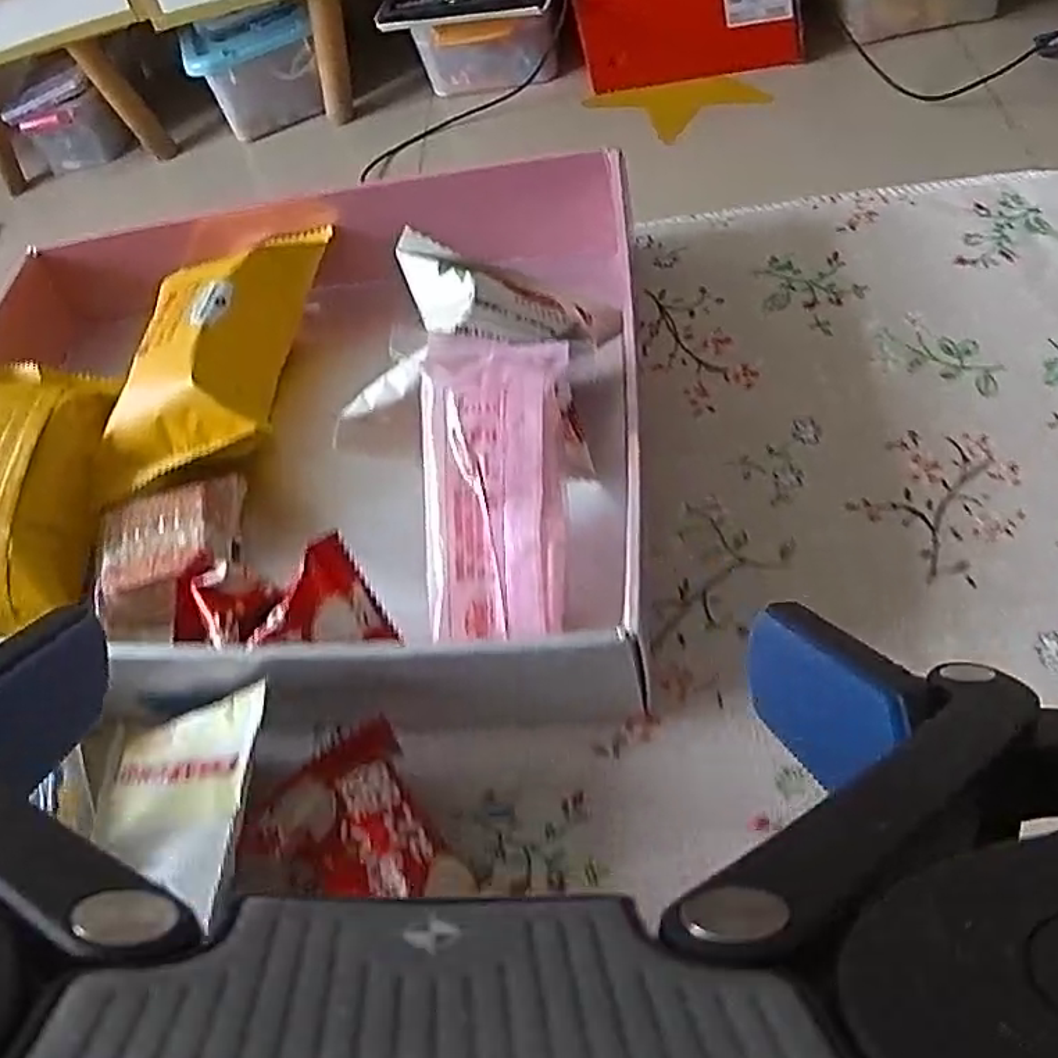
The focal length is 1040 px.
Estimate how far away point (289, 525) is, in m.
0.336
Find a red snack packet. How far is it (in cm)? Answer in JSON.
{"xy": [324, 606], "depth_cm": 26.7}
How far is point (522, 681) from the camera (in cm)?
24.3
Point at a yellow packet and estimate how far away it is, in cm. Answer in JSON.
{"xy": [224, 324], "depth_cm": 34.5}
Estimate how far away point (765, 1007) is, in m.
0.048
